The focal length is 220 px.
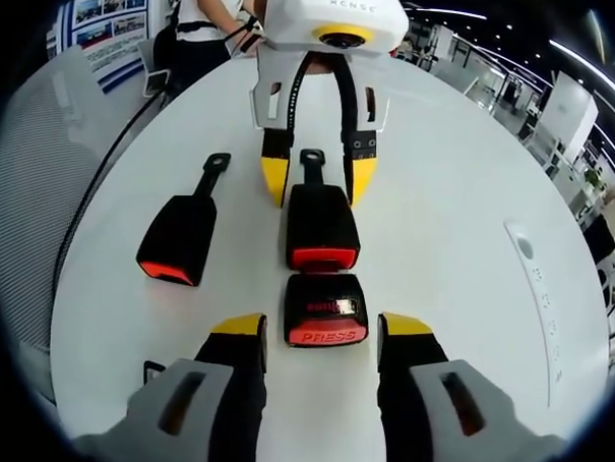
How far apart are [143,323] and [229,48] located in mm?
1057

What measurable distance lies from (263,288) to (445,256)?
168 millimetres

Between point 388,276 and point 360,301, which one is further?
point 388,276

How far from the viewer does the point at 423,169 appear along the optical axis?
25.4 centimetres

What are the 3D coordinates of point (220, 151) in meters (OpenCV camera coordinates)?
(-0.109, -0.098, 0.240)

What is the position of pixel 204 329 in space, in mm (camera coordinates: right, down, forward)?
(-71, 68, 126)

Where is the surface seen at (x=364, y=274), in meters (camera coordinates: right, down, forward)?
(0.044, 0.034, 0.163)

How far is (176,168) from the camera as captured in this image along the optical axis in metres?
0.22

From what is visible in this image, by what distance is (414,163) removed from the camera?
0.852 ft

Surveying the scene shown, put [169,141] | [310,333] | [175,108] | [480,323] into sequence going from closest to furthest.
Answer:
[310,333]
[480,323]
[169,141]
[175,108]

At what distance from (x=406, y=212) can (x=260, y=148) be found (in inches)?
7.26

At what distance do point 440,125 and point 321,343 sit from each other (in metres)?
0.48

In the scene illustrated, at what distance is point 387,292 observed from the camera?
0.15 meters

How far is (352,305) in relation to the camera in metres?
0.12

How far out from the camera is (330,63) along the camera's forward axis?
123 millimetres

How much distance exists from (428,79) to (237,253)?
1108 millimetres

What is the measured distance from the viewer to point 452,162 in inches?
11.00

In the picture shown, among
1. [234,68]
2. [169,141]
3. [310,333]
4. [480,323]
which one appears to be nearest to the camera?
[310,333]

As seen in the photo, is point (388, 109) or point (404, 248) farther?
point (388, 109)

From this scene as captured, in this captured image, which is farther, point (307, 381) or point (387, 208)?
point (387, 208)

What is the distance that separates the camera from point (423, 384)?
49 mm

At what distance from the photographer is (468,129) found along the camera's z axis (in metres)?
0.39

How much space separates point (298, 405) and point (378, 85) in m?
0.22
